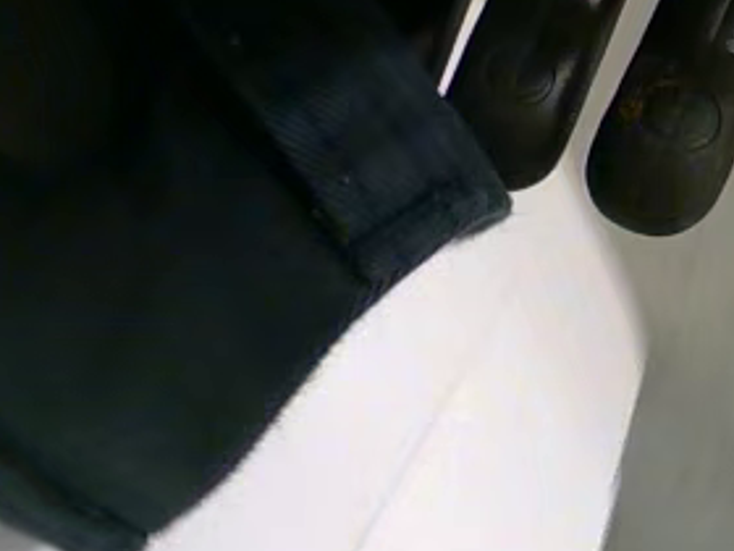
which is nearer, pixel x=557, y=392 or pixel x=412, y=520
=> Pixel x=412, y=520.
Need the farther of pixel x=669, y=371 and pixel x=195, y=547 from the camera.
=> Pixel x=669, y=371.
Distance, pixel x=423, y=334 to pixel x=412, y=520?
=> 3.1 inches.
